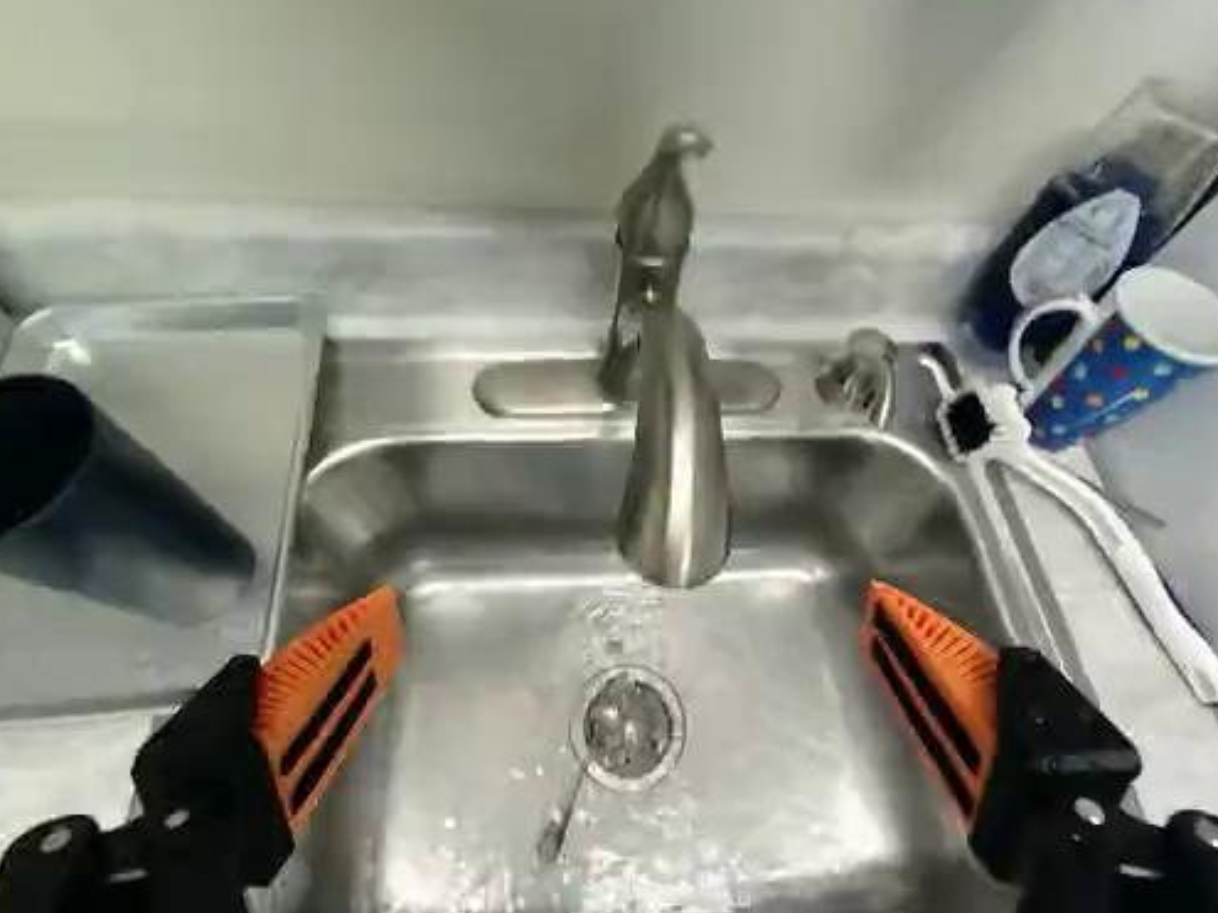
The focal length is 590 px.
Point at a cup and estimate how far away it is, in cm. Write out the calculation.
Position in the image: (1157, 330)
Edge pixels: (1103, 300), (1145, 408)
Span in the image = √((1145 − 1103)² + (408 − 300)²) = 116 px
Actual span ≈ 8.8 cm
Distance = focal length × actual span / span in the image = 590 × 8.8 / 116 = 44.8 cm
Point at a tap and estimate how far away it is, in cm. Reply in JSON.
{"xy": [670, 527], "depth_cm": 24.5}
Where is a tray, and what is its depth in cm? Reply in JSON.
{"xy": [212, 380], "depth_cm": 47.0}
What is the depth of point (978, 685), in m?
0.131
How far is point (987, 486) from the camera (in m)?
0.487
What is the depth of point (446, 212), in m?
0.459
